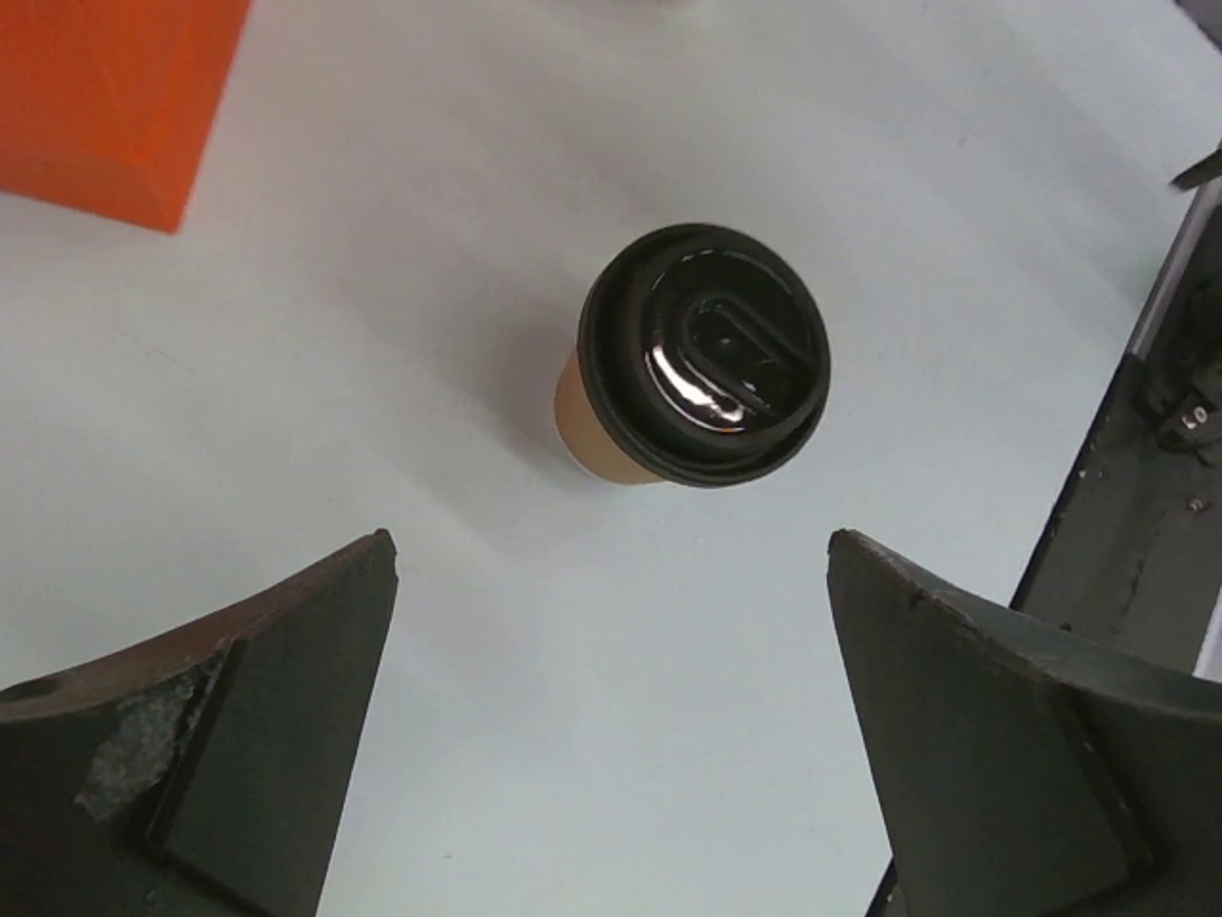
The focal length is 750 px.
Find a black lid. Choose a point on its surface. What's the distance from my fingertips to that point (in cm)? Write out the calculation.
Where the fingertips would meet: at (608, 553), depth ≈ 14.9 cm
Black lid: at (701, 348), depth ≈ 23.4 cm
Ahead = object depth - fingertip depth = 23.4 - 14.9 = 8.5 cm
Right of the fingertips ≈ 2.8 cm
Down from the fingertips ≈ -5.4 cm
Straight-line distance = √(ahead² + right² + down²) = √(8.5² + 2.8² + (-5.4)²) = 10.5 cm
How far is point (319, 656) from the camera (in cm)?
11.2
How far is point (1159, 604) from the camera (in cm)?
42.5
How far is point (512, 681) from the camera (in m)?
0.298
